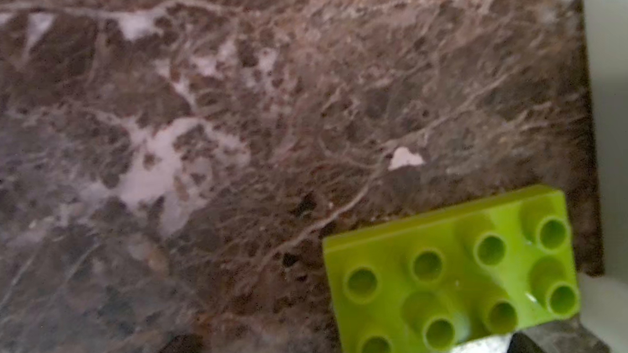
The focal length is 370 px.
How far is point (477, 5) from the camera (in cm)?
10.0
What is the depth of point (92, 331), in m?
0.10
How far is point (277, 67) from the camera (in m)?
0.10
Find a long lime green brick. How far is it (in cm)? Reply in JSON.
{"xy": [448, 276], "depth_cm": 9.2}
